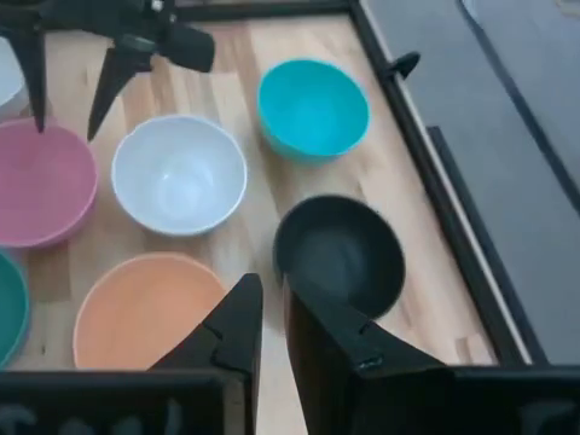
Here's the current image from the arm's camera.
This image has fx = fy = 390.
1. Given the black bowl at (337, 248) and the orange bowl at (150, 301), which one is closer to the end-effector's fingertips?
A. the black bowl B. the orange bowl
B
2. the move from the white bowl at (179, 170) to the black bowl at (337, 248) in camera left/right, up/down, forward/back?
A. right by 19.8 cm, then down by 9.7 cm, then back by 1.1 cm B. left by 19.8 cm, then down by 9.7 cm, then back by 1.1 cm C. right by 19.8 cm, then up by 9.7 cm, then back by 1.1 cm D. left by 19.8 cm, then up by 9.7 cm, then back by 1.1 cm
A
